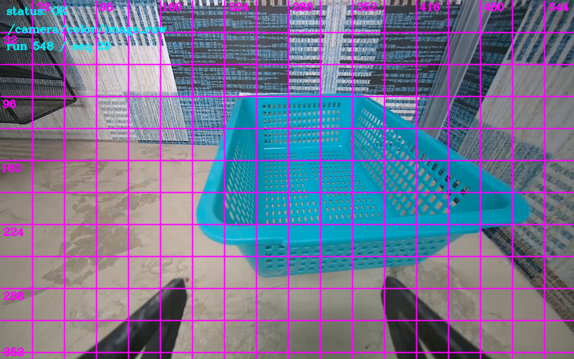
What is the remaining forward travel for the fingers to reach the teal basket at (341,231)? 0.04 m
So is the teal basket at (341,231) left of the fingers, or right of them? right
